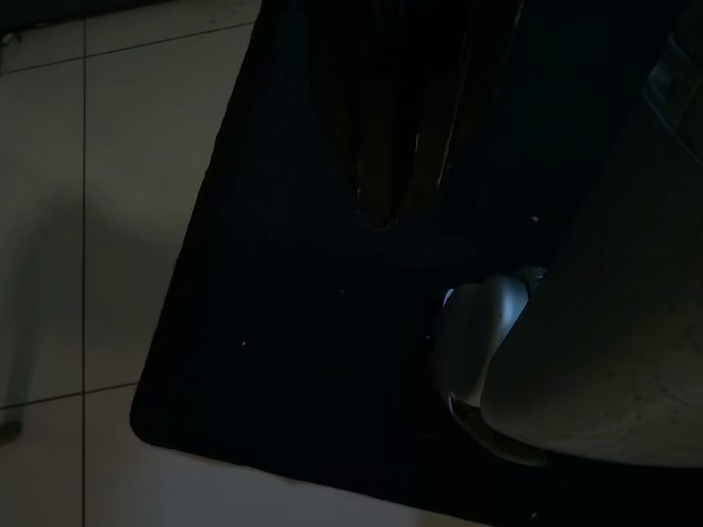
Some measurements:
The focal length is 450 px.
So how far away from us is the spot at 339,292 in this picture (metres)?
~0.734 meters.
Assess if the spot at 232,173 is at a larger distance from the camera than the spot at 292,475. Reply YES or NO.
YES.
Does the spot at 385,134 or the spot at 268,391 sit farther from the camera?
The spot at 268,391.
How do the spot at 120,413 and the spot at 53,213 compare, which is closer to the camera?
The spot at 120,413.
